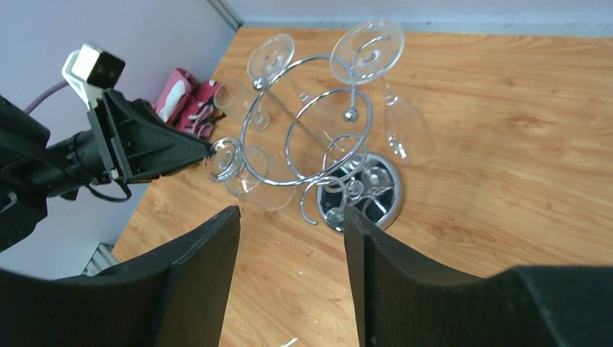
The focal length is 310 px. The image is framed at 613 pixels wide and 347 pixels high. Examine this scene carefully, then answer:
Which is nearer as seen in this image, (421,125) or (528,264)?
(528,264)

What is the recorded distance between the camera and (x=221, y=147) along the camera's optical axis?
1.149 ft

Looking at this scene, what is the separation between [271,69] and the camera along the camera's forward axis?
37.1 centimetres

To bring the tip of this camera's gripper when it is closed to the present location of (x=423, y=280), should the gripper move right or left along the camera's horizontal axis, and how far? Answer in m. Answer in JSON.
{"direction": "right", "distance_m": 0.029}

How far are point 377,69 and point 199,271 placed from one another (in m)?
0.23

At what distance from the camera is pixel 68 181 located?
1.132 ft

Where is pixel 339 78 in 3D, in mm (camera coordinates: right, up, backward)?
(33, 86, -287)

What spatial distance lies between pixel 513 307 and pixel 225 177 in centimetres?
31.8

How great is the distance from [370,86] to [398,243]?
0.54 meters

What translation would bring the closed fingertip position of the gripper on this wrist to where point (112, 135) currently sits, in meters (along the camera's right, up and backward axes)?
(-0.195, 0.058, -0.176)

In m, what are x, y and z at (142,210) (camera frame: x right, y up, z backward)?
(-0.411, -0.098, -0.791)

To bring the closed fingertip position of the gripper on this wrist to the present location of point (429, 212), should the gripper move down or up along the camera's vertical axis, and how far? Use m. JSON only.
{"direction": "down", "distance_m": 0.041}

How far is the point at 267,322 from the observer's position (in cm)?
51.1

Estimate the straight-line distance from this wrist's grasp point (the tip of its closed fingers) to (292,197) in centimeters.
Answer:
43.2

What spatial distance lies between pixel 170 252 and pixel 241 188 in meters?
0.26

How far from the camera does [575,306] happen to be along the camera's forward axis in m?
0.03

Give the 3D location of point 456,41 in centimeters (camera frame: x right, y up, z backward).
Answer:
(26.7, 22.7, -53.7)

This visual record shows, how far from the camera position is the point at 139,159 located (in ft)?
1.09

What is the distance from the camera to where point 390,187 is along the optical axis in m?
0.48

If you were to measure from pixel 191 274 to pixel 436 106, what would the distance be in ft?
1.68

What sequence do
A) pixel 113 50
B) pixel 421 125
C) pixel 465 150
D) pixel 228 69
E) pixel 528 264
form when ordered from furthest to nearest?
pixel 228 69 → pixel 113 50 → pixel 421 125 → pixel 465 150 → pixel 528 264

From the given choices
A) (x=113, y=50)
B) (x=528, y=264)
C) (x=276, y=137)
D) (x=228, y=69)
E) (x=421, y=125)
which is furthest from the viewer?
(x=228, y=69)

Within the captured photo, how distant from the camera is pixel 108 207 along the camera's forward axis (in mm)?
812

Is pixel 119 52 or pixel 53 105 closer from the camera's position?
pixel 53 105

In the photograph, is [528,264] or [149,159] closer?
[149,159]

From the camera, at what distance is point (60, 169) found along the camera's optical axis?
0.33 meters

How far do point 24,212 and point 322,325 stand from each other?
1.325 ft
